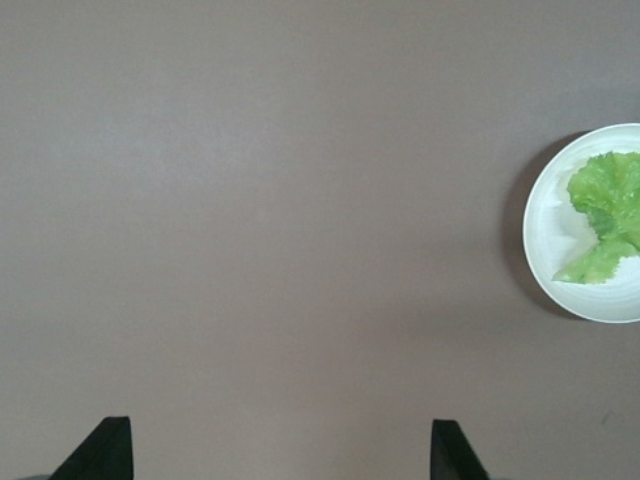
Looking through the camera, point column 316, row 166 is about 59.9 cm away.
The vector from point column 316, row 166 to point column 368, row 131 has a length of 7.3 cm.
Point column 284, row 470 is at a depth of 64.3 cm.
The estimated depth of point column 368, row 131 from the camera is 59.3 cm.
Point column 537, row 101 appears at a camera distance of 58.6 cm.
Point column 34, row 424 has a depth from the camera of 64.4 cm.
The straight-line distance between point column 168, row 262 and point column 34, row 424 is 28.6 cm.
The distance from the camera to point column 216, row 250 is 61.3 cm.
